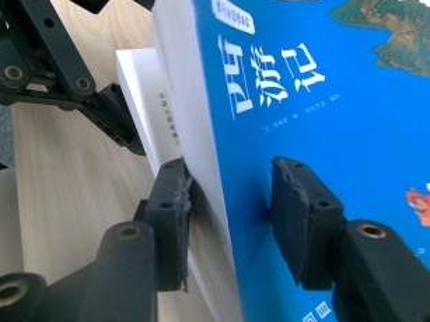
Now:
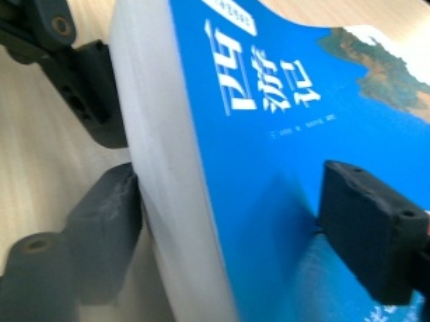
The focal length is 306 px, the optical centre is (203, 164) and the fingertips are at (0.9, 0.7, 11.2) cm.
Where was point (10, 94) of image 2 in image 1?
[73, 127]
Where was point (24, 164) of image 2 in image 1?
[88, 181]
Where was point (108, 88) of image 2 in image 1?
[126, 117]
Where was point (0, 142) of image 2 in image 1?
[71, 165]
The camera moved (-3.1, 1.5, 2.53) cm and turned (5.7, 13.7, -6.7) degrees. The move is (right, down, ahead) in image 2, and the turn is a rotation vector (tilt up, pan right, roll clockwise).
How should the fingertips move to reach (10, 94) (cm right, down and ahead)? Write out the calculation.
Same point in image 1: (73, 127)
Lens distortion: small
Without the rotation = (73, 127) rotated by (-5.7, -13.7, 6.7) degrees = (-19, 133)
Parallax in y = 133 - 94 = 39 px
Pixels from centre = 133 - 164 = -31 px
Depth = (focal length * move down - pixels from centre * move ahead) / parallax = (306 * 1.5 - (-31) * 2.53) / 39 = (459 - (-78.43)) / 39 = 537.43 / 39 = 13.8 cm
Right of the camera = (x - centre x) * depth / focal length = (10 - 203) * 13.8 / 306 = -8.7 cm
Down from the camera = (y - centre y) * depth / focal length = (94 - 164) * 13.8 / 306 = -3.2 cm
Offset = (right, down, depth) - fingertips = (-8.7, -3.2, 13.8) - (0.9, 0.7, 11.2) = (-9.6, -3.9, 2.6) cm
Would closing now pinch that exact spot? no
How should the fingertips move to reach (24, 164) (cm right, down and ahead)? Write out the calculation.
Same point in image 1: (88, 181)
Lens distortion: small
Without the rotation = (88, 181) rotated by (-5.7, -13.7, 6.7) degrees = (-11, 196)
Parallax in x = -11 - 24 = -35 px
Pixels from centre = -11 - 203 = -214 px
Depth = (focal length * move right - pixels from centre * move ahead) / parallax = (306 * (-3.1) - (-214) * 2.53) / (-35) = (-948.6 - (-541.42)) / (-35) = -407.18 / (-35) = 11.6 cm
Right of the camera = (x - centre x) * depth / focal length = (24 - 203) * 11.6 / 306 = -6.8 cm
Down from the camera = (y - centre y) * depth / focal length = (164 - 164) * 11.6 / 306 = 0.0 cm
Offset = (right, down, depth) - fingertips = (-6.8, 0.0, 11.6) - (0.9, 0.7, 11.2) = (-7.7, -0.7, 0.4) cm
Would closing now pinch that exact spot? no
